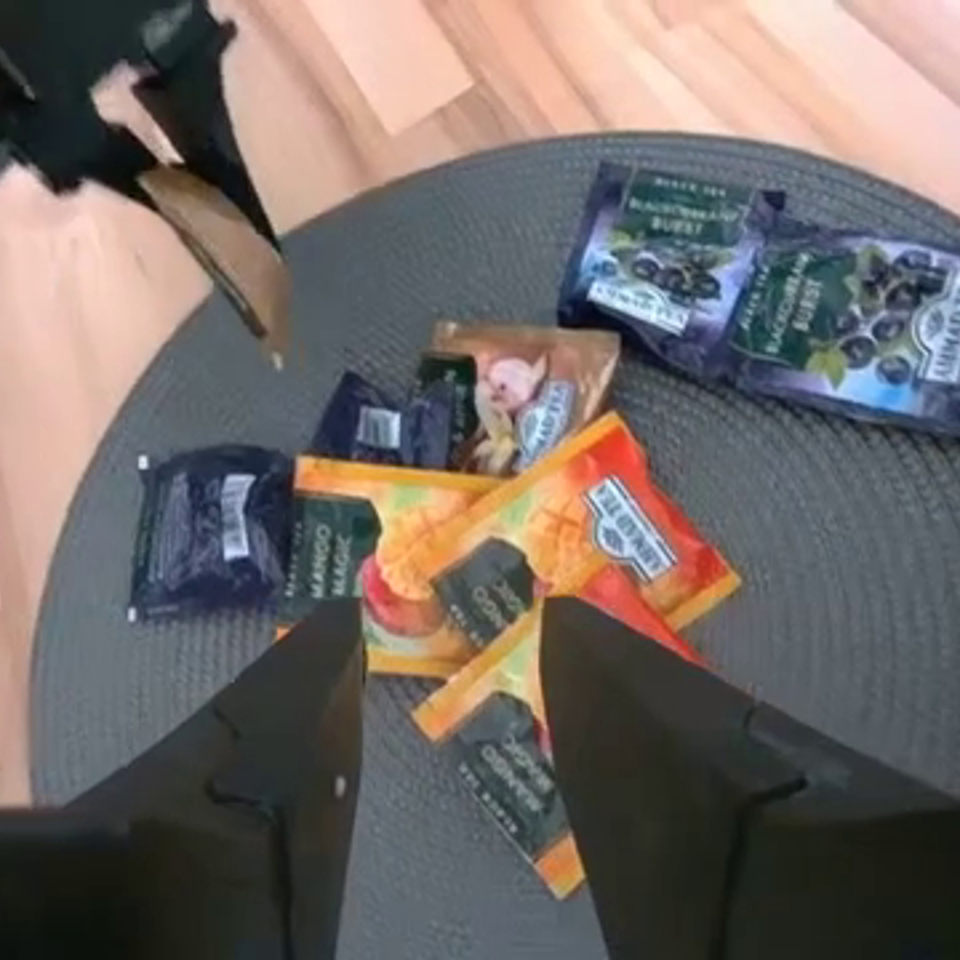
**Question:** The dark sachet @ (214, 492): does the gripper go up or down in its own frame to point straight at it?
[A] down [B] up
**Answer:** A

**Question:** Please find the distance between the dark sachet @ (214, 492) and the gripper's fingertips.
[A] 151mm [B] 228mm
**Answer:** B

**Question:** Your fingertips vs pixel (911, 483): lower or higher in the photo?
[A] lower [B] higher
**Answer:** A

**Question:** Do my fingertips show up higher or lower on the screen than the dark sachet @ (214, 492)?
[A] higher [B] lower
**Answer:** B

